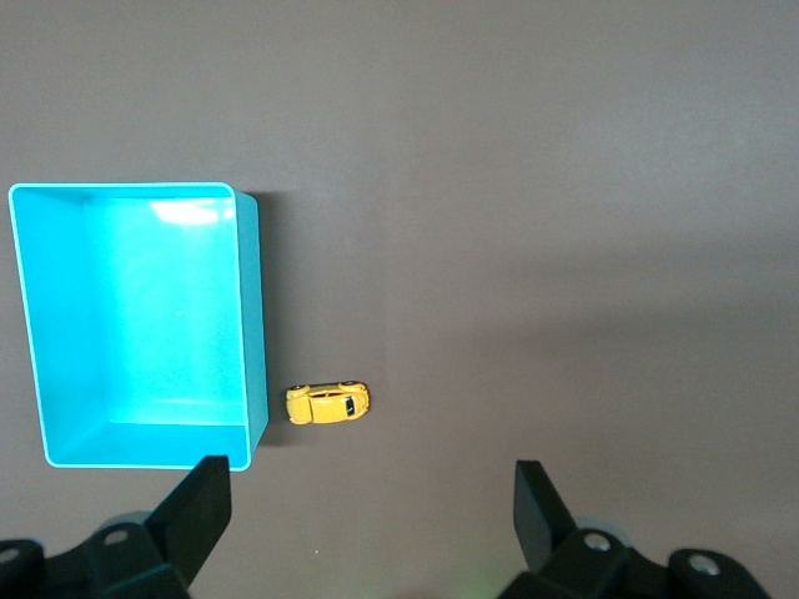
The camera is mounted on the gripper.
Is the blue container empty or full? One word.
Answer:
Empty
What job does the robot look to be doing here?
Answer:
Probably picking up a small toy
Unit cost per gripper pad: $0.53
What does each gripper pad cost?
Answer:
Each gripper pad costs $0.53.
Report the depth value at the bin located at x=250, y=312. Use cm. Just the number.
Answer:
55.1
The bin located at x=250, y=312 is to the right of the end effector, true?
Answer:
no
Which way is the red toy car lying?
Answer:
The toy car is yellow, not red, and it's lying on its side.
